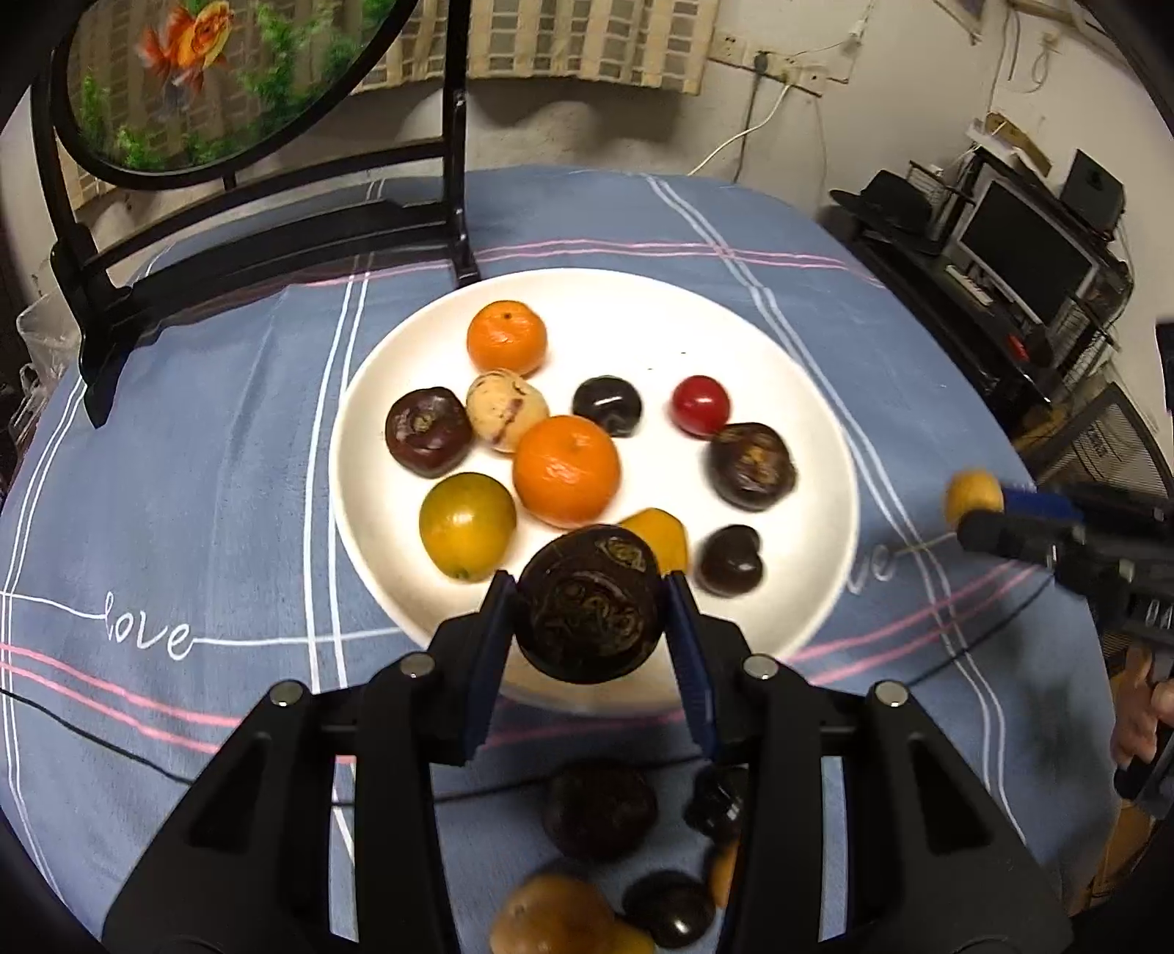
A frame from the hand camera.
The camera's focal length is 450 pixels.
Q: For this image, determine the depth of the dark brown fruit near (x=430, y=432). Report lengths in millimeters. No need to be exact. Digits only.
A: 195
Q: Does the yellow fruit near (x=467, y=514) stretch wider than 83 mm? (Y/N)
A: N
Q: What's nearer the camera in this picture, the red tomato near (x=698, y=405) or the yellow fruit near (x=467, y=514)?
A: yellow fruit
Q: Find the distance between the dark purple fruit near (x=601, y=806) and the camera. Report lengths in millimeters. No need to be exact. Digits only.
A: 120
